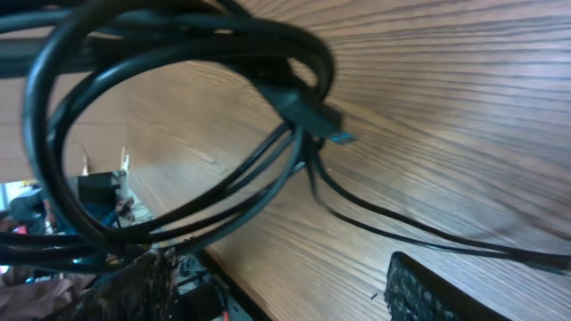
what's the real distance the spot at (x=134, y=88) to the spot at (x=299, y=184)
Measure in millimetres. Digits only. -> 618
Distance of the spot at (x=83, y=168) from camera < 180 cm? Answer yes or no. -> Yes
